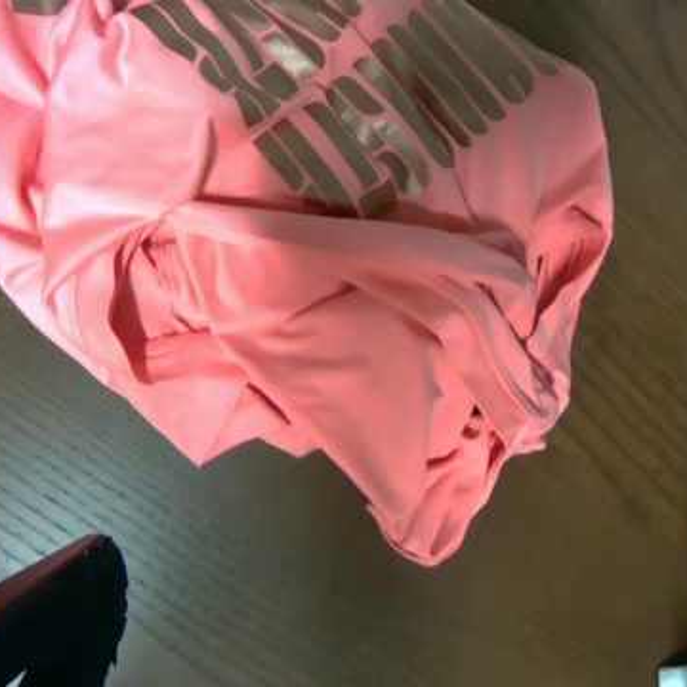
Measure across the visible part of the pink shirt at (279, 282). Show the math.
True size ≈ 27.5 cm
Endpoints: (0, 282), (588, 282)
Size in the image = 588 - 0 = 588 px
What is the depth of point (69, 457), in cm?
27.4
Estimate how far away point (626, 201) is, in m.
0.352
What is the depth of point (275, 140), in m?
0.261
